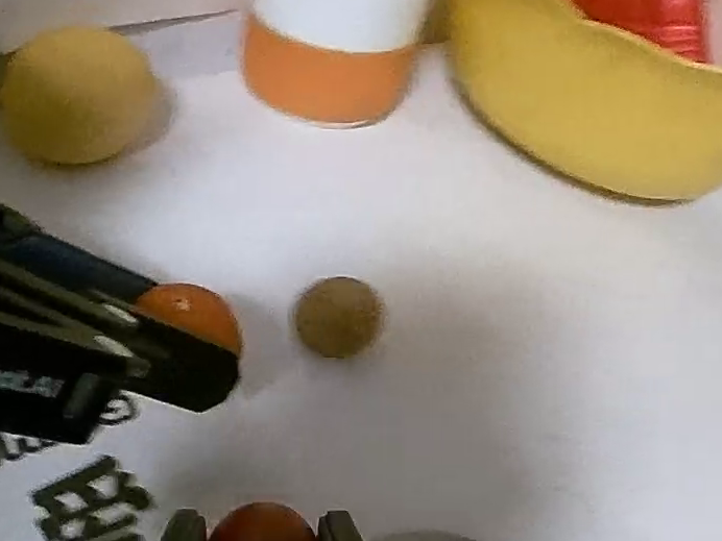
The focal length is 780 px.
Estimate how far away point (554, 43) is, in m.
0.288
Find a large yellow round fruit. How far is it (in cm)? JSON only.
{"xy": [77, 107], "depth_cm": 28.3}
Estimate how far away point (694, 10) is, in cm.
26.6
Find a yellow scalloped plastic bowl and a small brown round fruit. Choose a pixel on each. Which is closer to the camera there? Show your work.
Yellow scalloped plastic bowl: at (618, 116), depth ≈ 29.8 cm
Small brown round fruit: at (335, 315), depth ≈ 25.0 cm
Depths: 25.0 < 29.8
Answer: small brown round fruit
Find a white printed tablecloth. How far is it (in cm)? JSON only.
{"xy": [618, 417], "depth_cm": 26.5}
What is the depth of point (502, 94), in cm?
33.7
